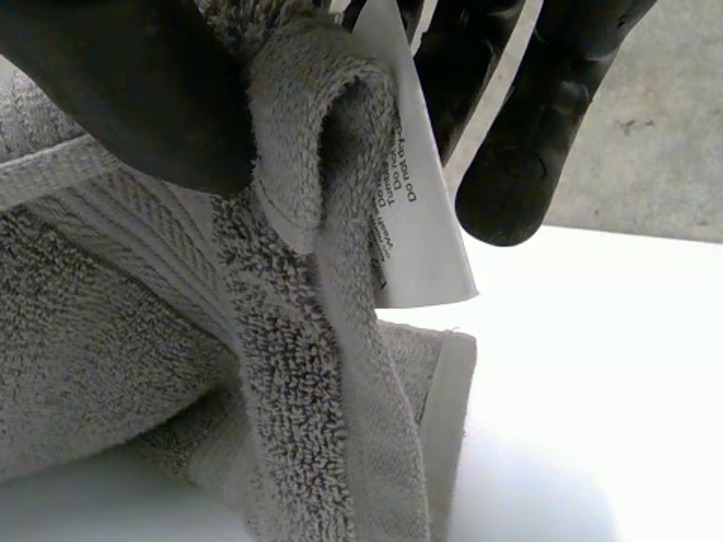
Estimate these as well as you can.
the point at (704, 374) distance to camera (millimetres)	356
the point at (564, 330) depth (from camera) (millimetres)	405
camera distance difference the point at (580, 270) vs the point at (544, 354) (millimetres)	142
the point at (573, 417) depth value (millimetres)	311
